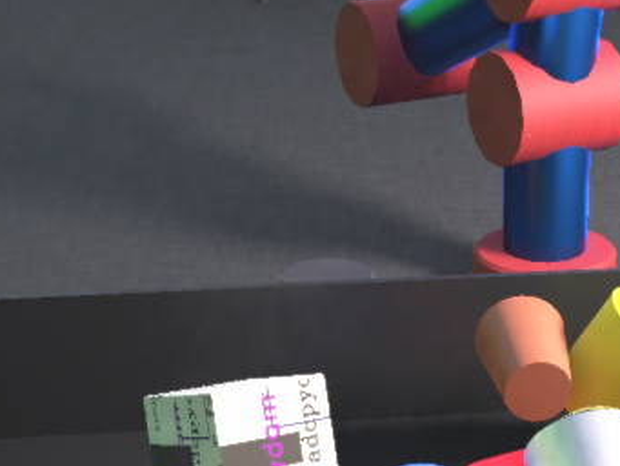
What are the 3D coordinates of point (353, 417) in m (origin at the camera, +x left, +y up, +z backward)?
(-0.034, -0.146, -1.096)

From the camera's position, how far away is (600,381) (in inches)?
37.97

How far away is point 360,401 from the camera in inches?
42.97

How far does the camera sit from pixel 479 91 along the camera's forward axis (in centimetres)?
129.5

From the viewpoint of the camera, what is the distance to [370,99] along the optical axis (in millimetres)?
1408

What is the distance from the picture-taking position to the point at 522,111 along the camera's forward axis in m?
1.226

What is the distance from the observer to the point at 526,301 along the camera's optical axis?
3.293 ft

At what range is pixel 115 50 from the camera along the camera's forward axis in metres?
2.358

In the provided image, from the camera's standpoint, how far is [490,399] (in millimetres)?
1093

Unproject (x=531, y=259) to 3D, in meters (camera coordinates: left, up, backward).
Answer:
(-0.210, -0.025, -1.309)
